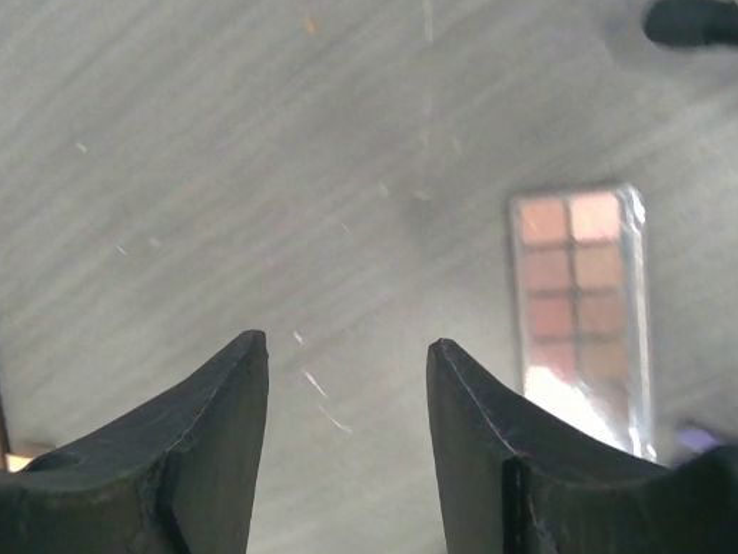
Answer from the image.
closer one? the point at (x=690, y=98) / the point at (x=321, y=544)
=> The point at (x=690, y=98)
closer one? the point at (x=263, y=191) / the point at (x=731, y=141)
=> The point at (x=731, y=141)
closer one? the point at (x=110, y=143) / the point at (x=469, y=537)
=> The point at (x=469, y=537)
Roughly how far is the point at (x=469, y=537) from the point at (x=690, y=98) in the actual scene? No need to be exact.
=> Around 0.23 m
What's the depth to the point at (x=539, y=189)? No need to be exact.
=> Around 0.27 m
